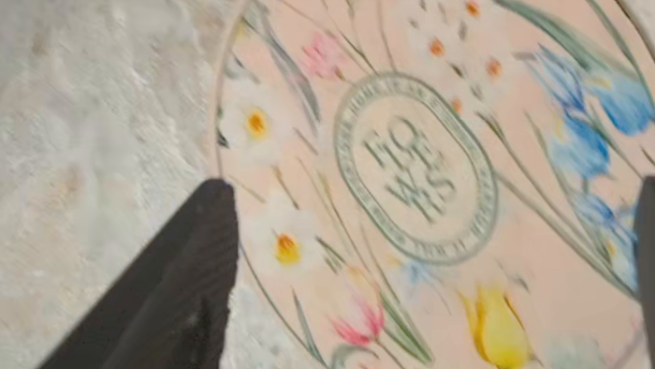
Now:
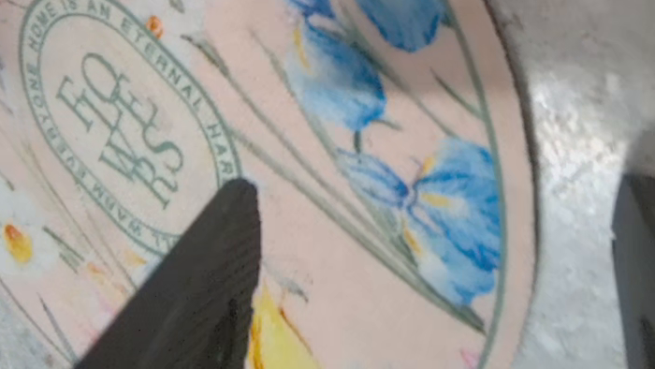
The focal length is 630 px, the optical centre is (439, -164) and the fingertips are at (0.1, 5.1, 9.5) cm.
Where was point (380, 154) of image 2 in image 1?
[599, 193]
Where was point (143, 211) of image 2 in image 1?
[411, 226]
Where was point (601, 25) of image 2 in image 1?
out of view
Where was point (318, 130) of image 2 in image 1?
[559, 177]
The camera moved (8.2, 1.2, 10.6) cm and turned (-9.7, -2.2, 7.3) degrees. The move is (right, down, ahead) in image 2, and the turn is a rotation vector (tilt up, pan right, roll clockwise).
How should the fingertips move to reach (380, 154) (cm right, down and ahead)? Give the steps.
In image 1: (599, 193)
Lens distortion: small
Corrected for the turn = (599, 193) rotated by (9.7, 2.2, -7.3) degrees = (647, 44)
Disparity in x = 647 - 380 = 267 px
Pixels from centre = 647 - 439 = 208 px
Depth = (focal length * move right - pixels from centre * move ahead) / disparity = (630 * 8.2 - 208 * 10.6) / 267 = (5166 - 2204.8) / 267 = 2961.2 / 267 = 11.1 cm
Right of the camera ~ -1.0 cm
Down from the camera ~ 5.2 cm
From the fingertips = (right, down, depth) - fingertips = (-1.0, 5.2, 11.1) - (0.1, 5.1, 9.5) = (-1.1, 0.1, 1.6) cm
Is that point where the fingertips would close? maybe
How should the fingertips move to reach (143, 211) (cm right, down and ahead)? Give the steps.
In image 1: (411, 226)
Lens distortion: small
Corrected for the turn = (411, 226) rotated by (9.7, 2.2, -7.3) degrees = (476, 91)
Disparity in x = 476 - 143 = 333 px
Pixels from centre = 476 - 439 = 37 px
Depth = (focal length * move right - pixels from centre * move ahead) / disparity = (630 * 8.2 - 37 * 10.6) / 333 = (5166 - 392.2) / 333 = 4773.8 / 333 = 14.3 cm
Right of the camera ~ -6.8 cm
Down from the camera ~ 7.9 cm
From the fingertips = (right, down, depth) - fingertips = (-6.8, 7.9, 14.3) - (0.1, 5.1, 9.5) = (-6.9, 2.8, 4.8) cm
Is that point where the fingertips would close? no
